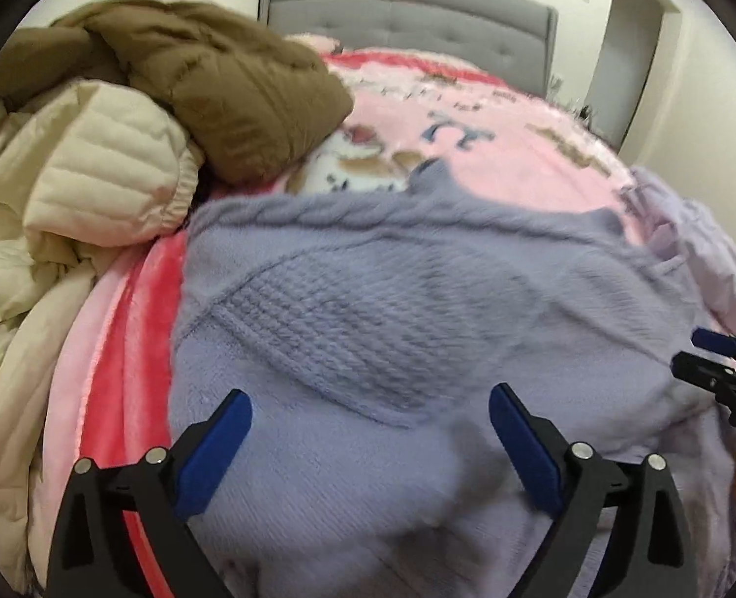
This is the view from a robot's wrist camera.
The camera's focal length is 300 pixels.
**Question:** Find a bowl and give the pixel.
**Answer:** I can't find the bowl in this picture.

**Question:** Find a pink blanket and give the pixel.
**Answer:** <500, 141>

